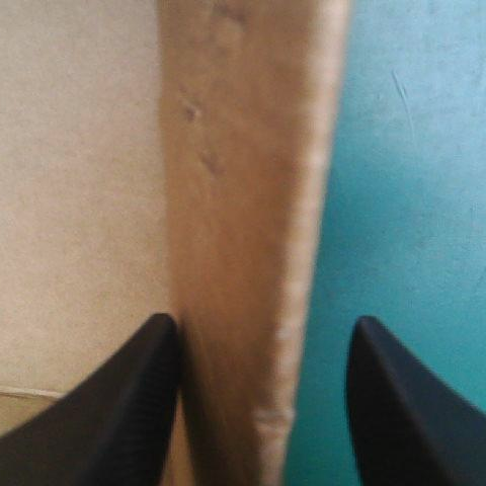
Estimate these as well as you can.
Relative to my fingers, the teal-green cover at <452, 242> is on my right.
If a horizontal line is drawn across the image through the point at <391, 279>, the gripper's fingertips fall below it.
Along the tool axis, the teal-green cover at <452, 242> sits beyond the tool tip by 4.1 cm.
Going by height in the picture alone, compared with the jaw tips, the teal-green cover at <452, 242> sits higher.
